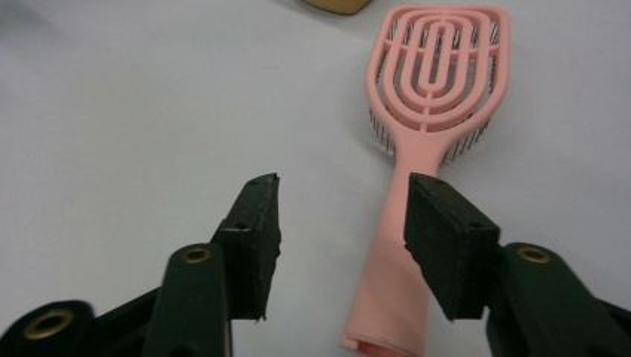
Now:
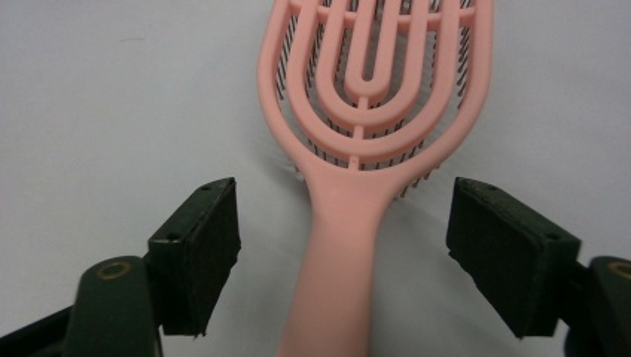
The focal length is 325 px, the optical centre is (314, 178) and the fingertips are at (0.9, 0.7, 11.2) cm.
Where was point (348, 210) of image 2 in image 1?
[420, 152]
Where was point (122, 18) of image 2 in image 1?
[265, 55]
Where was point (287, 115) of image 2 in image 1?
[383, 101]
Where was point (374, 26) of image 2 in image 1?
[435, 55]
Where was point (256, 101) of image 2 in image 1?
[362, 95]
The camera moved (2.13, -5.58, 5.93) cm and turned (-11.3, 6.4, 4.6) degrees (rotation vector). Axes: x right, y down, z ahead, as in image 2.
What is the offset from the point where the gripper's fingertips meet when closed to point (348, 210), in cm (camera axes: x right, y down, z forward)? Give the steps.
In image 1: (420, 152)
Lens distortion: small
Without the rotation = (420, 152) rotated by (11.3, -6.4, -4.6) degrees = (379, 80)
Shift in y = 80 - 210 = -130 px
Pixels from centre = 80 - 178 = -98 px
Depth = (focal length × move down - pixels from centre × move ahead) / shift = (325 × (-5.58) - (-98) × 5.93) / (-130) = (-1813.5 - (-581.14)) / (-130) = -1232.36 / (-130) = 9.5 cm
Right of the camera = (x - centre x) × depth / focal length = (348 - 314) × 9.5 / 325 = 1.0 cm
Down from the camera = (y - centre y) × depth / focal length = (210 - 178) × 9.5 / 325 = 0.9 cm
From the fingertips = (right, down, depth) - fingertips = (1.0, 0.9, 9.5) - (0.9, 0.7, 11.2) = (0.1, 0.2, -1.7) cm
If I closed now, would that point be between the fingertips? yes
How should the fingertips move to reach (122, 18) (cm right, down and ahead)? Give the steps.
In image 1: (265, 55)
Lens distortion: small
Without the rotation = (265, 55) rotated by (11.3, -6.4, -4.6) degrees = (206, -23)
Shift in x = 206 - 122 = 84 px
Pixels from centre = 206 - 314 = -108 px
Depth = (focal length × move right - pixels from centre × move ahead) / shift = (325 × 2.13 - (-108) × 5.93) / 84 = (692.25 - (-640.44)) / 84 = 1332.69 / 84 = 15.9 cm
Right of the camera ≈ -9.6 cm
Down from the camera ≈ -8.0 cm
From the fingertips = (right, down, depth) - fingertips = (-9.6, -8.0, 15.9) - (0.9, 0.7, 11.2) = (-10.5, -8.7, 4.7) cm
If I closed now, would that point be between the fingertips? no
